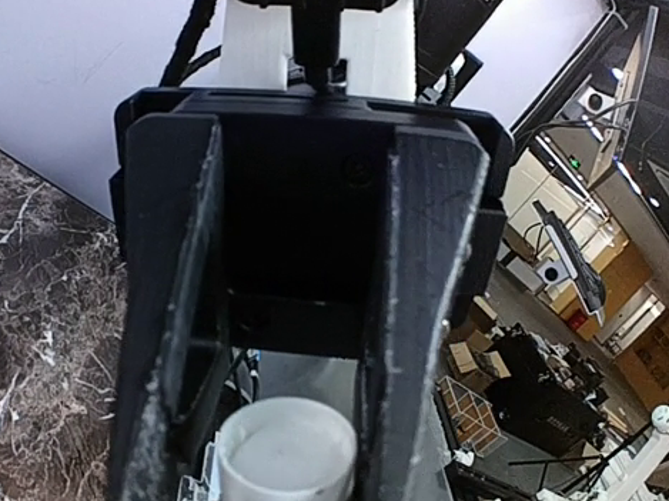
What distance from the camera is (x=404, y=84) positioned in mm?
167

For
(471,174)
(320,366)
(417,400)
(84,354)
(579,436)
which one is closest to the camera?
(417,400)

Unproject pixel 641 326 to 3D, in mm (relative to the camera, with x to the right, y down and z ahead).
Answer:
(3756, 878, 5141)

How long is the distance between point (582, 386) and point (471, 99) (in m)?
3.525

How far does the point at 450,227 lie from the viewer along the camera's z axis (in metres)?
0.085

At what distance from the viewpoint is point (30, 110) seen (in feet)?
2.000

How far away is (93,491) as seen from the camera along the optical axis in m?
0.330

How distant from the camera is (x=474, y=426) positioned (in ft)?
8.658

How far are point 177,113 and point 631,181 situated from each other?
6.310 meters

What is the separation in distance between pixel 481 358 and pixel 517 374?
0.968 feet

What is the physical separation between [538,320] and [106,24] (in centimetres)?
471.6

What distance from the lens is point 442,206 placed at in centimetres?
8.8

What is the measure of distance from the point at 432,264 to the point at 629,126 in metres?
0.571

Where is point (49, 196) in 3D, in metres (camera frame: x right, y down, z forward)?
(-0.377, -0.075, 0.573)

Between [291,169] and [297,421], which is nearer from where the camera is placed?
[297,421]

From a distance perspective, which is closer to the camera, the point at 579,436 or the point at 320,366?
the point at 320,366

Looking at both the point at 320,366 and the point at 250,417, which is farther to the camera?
the point at 320,366

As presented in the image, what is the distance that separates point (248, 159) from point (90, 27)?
2.063 ft

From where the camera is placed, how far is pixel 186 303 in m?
0.073

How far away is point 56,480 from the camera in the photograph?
0.312m

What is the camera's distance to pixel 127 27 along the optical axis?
0.580 meters

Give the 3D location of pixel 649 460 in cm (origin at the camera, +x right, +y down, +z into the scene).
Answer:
(59.2, 37.4, 72.1)

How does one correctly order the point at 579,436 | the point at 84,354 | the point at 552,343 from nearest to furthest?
the point at 84,354
the point at 579,436
the point at 552,343
